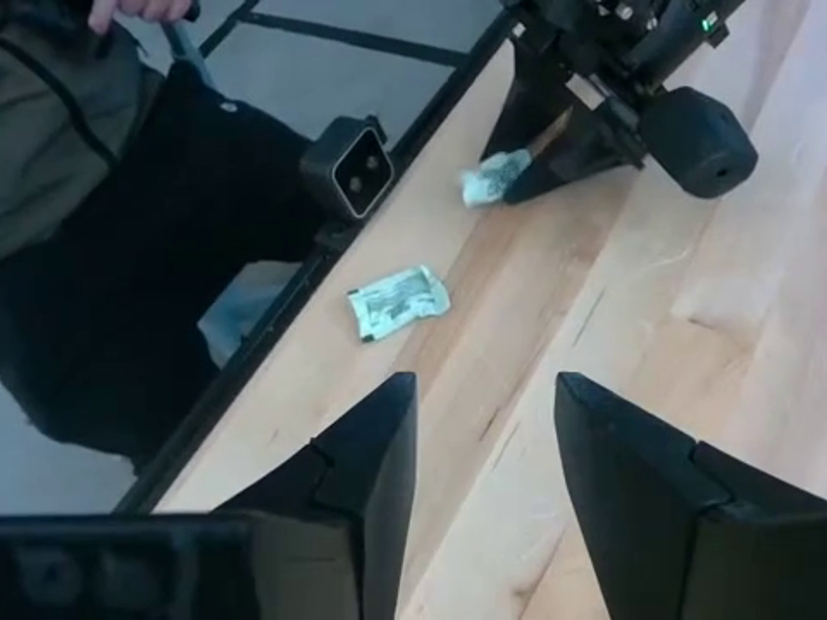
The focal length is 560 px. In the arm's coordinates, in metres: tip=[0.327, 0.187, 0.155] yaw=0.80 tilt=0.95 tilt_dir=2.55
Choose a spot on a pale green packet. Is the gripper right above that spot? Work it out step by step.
Pale green packet: at (404, 298)
Going straight down, the gripper lands at: (562, 546)
Gap right in the picture ≈ -0.072 m
Gap up in the picture ≈ 0.130 m
Picture right, in the arm's axes = (cos(yaw), sin(yaw)) = (cos(0.80), sin(0.80)) = (0.697, 0.717)
Picture up, in the arm's axes = (-sin(yaw), cos(yaw)) = (-0.717, 0.697)
Move = gap right × picture right + gap up × picture up = -0.072 × (0.697, 0.717) + 0.130 × (-0.717, 0.697) = (-0.143, 0.039) m
New position = tip + move = (0.327, 0.187) + (-0.143, 0.039) = (0.184, 0.226) m
Distance to move = √((-0.143)² + 0.039²) = 0.148 m
Lined up (within 0.02 m)? 0.148 ≥ 0.02, so no
